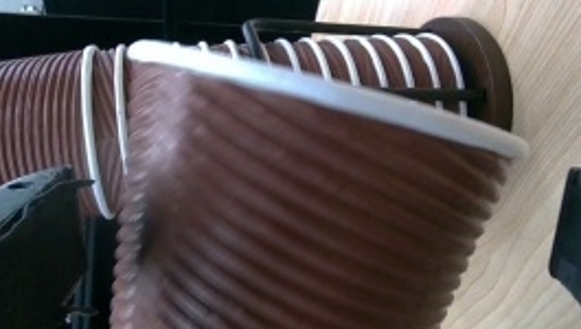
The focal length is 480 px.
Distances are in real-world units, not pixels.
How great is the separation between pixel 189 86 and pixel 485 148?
2.10 inches

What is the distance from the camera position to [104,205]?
0.222 metres

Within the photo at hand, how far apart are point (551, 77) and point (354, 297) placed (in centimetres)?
18.2

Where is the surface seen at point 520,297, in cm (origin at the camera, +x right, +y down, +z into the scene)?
(11.7, 6.8, 24.7)

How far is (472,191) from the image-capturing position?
8.9cm

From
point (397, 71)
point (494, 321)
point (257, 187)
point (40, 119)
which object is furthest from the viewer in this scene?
point (494, 321)

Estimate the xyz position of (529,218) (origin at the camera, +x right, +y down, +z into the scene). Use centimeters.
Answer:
(11.7, 2.6, 23.8)

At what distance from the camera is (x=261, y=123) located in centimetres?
7.8

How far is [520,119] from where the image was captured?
239mm

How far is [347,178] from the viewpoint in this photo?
0.259ft

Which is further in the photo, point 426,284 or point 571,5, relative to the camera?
point 571,5

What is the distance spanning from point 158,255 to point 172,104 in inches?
1.15

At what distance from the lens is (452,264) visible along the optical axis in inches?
3.76

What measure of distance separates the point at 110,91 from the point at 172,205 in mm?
142

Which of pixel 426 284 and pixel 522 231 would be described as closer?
pixel 426 284

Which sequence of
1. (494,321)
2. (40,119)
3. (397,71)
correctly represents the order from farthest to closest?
1. (494,321)
2. (397,71)
3. (40,119)

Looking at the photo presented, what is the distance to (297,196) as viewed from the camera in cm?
8.0

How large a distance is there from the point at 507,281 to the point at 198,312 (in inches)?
8.49

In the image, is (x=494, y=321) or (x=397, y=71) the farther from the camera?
(x=494, y=321)

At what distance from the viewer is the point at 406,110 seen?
7.8 cm

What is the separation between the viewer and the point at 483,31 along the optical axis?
256mm

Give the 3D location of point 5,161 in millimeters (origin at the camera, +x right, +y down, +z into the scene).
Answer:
(-125, -1, 205)
